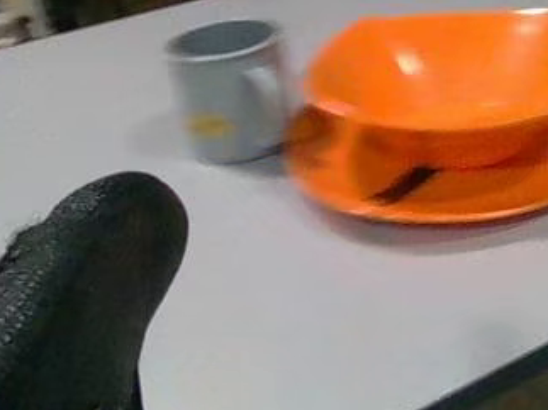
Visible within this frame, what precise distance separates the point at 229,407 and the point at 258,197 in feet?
0.509

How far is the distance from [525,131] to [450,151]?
0.134ft

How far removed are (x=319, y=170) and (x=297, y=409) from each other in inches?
6.60

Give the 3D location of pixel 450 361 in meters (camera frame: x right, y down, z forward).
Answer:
(0.073, 0.064, 0.285)

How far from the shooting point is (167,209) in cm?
9.9

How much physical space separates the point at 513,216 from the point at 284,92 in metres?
0.163

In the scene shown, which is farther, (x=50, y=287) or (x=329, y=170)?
(x=329, y=170)

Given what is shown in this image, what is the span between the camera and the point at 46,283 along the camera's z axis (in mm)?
70

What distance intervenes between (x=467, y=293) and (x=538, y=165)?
0.113m

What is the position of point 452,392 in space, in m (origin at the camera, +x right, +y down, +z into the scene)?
(0.070, 0.073, 0.271)

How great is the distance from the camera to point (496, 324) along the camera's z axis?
29.7 cm

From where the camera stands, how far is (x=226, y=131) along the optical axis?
17.53 inches

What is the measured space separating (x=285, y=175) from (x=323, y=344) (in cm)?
14.8

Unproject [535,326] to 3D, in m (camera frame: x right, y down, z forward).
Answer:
(0.111, 0.052, 0.291)

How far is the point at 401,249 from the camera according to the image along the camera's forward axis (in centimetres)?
35.1

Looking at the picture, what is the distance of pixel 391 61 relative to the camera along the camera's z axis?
0.466m

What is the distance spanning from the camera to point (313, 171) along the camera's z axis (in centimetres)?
41.2

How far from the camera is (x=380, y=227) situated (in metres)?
0.369

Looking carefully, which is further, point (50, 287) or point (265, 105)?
point (265, 105)

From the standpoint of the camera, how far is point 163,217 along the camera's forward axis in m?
0.097
